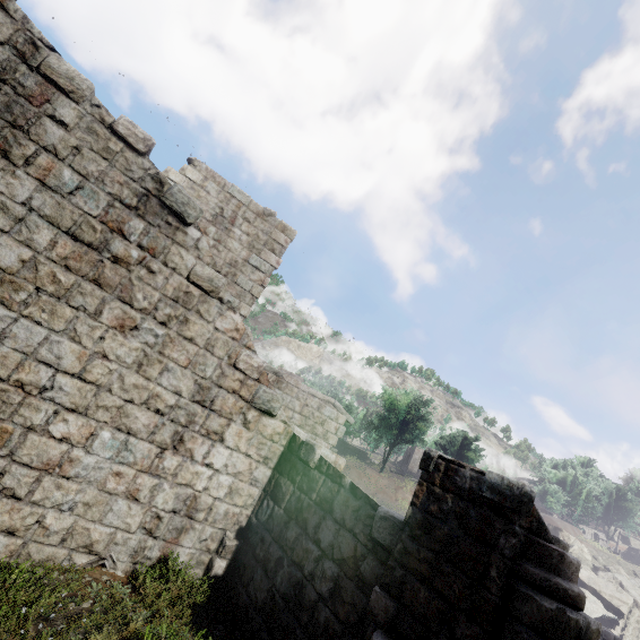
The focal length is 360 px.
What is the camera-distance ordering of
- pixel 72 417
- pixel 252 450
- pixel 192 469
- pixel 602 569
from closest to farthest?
pixel 72 417
pixel 192 469
pixel 252 450
pixel 602 569

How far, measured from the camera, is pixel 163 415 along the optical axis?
6630 mm

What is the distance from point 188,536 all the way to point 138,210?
241 inches

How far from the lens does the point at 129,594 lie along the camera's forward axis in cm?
574

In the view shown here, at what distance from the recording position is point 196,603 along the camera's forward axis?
6015 millimetres

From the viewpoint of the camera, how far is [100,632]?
4.80 meters

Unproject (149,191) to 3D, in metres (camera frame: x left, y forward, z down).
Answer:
(3.07, 6.60, -2.31)

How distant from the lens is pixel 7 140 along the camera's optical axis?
5.56 meters

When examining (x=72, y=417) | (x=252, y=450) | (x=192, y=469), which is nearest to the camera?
(x=72, y=417)

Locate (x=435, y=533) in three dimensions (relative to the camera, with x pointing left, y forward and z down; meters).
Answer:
(-1.34, 4.14, 2.47)

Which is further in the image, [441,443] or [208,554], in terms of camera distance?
[441,443]

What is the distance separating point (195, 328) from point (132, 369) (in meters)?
1.28

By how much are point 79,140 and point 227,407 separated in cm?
533

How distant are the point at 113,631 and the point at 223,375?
156 inches

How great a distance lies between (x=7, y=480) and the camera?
5.43 meters

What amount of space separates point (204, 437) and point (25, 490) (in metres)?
2.72

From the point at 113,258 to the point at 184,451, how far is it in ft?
12.2

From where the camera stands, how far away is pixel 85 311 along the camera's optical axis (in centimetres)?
601

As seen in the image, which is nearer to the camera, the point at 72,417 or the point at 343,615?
the point at 343,615

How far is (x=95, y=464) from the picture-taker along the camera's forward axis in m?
6.04

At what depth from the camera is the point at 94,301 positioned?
608cm

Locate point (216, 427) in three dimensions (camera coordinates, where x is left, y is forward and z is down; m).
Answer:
(2.05, 7.17, 2.15)

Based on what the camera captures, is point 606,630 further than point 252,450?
Yes
